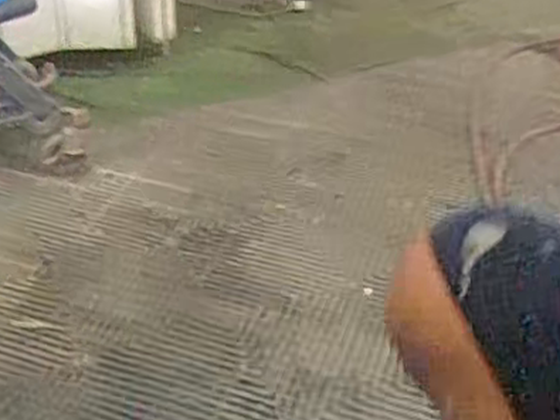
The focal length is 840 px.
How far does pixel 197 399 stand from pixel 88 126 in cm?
60.1

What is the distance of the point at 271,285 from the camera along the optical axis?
3.983ft

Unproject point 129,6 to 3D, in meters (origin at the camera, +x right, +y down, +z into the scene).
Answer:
(-0.367, -0.498, 1.994)

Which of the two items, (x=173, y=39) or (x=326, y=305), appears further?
(x=173, y=39)

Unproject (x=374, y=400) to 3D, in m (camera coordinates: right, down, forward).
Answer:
(0.114, 0.232, 1.070)

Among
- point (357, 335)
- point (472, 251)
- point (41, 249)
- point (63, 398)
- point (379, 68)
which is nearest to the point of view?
point (472, 251)

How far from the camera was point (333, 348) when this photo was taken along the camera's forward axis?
1.138 metres

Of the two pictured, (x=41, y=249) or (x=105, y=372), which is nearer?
(x=105, y=372)

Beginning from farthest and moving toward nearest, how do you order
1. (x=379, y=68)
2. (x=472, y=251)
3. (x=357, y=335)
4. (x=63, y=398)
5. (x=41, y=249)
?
(x=379, y=68) > (x=41, y=249) > (x=357, y=335) > (x=63, y=398) > (x=472, y=251)

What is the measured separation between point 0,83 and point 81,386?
56.9 centimetres

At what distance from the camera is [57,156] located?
144.9 cm

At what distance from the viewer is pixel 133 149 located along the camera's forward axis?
1.494m

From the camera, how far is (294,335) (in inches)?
45.65

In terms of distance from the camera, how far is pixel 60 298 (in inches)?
47.39

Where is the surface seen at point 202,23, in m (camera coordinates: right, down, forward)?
(-0.184, -0.443, 1.956)

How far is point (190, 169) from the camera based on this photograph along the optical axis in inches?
60.06

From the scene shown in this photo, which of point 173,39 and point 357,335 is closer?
point 357,335

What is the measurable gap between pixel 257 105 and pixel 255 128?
0.228 feet

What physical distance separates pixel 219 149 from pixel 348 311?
1.718 ft

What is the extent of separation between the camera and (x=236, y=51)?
206.1 cm

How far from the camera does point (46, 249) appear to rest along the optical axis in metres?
1.281

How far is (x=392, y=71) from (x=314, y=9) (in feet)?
1.953

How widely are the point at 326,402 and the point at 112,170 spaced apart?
623 millimetres
